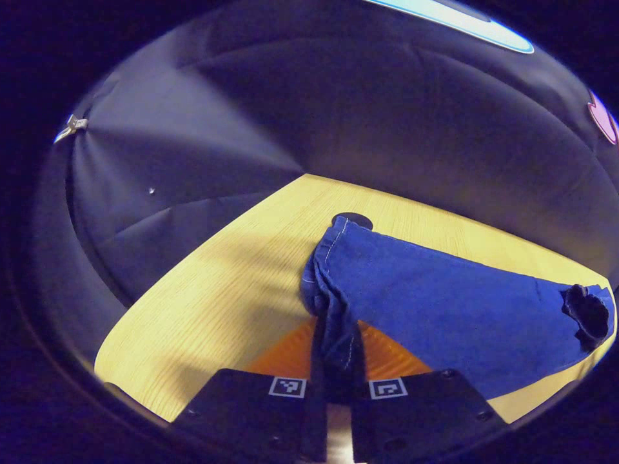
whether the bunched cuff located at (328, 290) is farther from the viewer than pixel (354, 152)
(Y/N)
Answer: N
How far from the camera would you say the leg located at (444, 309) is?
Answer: About 15.9 centimetres
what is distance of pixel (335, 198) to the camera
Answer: About 35.0 centimetres
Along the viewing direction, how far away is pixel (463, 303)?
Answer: About 16.2 centimetres
